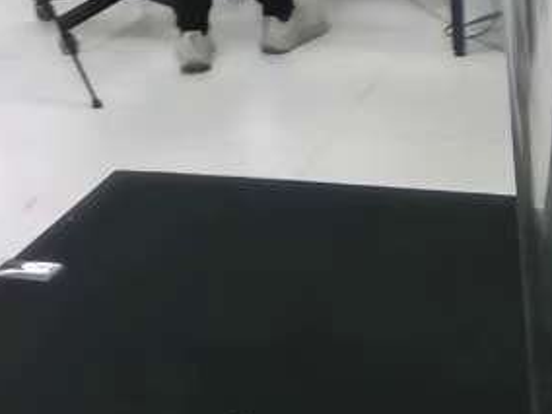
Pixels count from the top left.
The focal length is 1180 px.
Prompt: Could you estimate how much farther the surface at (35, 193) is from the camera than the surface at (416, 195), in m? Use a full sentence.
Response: Compared with the surface at (416, 195), the surface at (35, 193) is farther from the lens by 1.82 metres.

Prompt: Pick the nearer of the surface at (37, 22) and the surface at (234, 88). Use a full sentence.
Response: Between the surface at (37, 22) and the surface at (234, 88), the one that comes first in depth is the surface at (234, 88).

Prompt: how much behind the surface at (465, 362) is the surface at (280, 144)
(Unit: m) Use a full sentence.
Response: The depth gap between the surface at (465, 362) and the farther surface at (280, 144) is 2.08 metres.

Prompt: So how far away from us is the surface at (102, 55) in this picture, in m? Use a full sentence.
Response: In this image, the depth of the surface at (102, 55) is roughly 3.38 metres.

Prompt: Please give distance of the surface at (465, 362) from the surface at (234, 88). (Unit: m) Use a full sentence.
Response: In the real scene, the surface at (465, 362) and the surface at (234, 88) are separated by 2.47 metres, point to point.

